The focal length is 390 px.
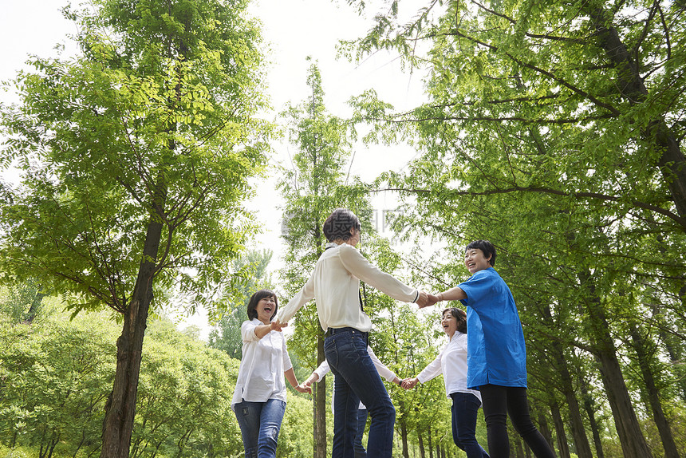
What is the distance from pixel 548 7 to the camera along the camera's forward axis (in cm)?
426

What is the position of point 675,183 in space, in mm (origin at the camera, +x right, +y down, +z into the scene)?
(3778, -522, 4430)

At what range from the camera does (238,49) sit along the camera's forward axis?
7.85 meters

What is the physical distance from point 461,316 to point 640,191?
233 centimetres

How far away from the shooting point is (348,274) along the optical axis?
9.31 ft

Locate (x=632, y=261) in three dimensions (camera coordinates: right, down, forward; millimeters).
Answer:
(3482, 389, 4691)

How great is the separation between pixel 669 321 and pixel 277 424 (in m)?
11.5

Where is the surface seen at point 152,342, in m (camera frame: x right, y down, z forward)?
(-9.65, 5.76, 19.75)

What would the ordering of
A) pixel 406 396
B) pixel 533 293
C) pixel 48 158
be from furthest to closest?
pixel 406 396, pixel 533 293, pixel 48 158

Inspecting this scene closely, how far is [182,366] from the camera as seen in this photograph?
742 inches

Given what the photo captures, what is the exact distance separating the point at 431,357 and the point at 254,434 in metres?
16.5

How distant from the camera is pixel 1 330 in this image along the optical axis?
55.8ft

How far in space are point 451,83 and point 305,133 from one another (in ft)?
28.6

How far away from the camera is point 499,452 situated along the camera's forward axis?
278 centimetres

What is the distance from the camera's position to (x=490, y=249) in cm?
351

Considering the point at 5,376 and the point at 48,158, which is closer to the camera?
the point at 48,158

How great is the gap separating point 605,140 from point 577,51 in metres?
1.61

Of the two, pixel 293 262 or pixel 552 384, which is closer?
pixel 552 384

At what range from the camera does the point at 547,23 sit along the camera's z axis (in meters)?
5.14

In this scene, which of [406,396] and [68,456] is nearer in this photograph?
[406,396]

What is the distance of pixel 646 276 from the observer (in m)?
4.55

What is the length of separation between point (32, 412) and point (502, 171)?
60.3 ft

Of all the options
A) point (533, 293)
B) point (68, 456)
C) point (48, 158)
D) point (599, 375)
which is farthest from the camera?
point (68, 456)
